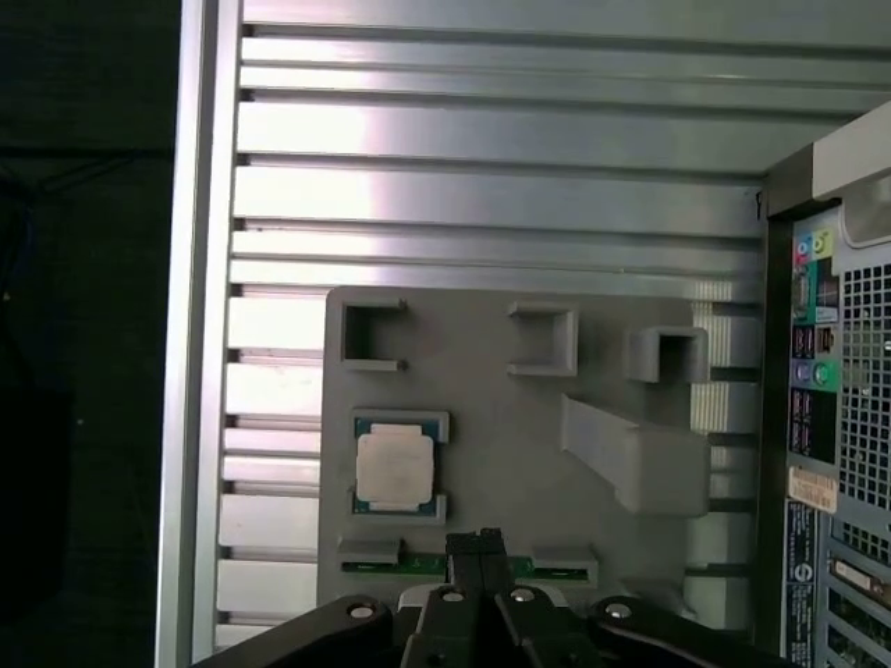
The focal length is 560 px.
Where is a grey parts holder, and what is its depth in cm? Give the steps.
Pixel: (632, 452)
Edge pixels: (621, 503), (643, 423)
Span in the image = sqrt((643 - 621)**2 + (503 - 423)**2) = 83 px
True span ~ 3.0 cm
Depth = focal length * true span / span in the image = 560 * 3.0 / 83 = 20.2 cm
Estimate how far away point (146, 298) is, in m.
1.177
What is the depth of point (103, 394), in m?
1.176
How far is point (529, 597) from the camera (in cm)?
11.3
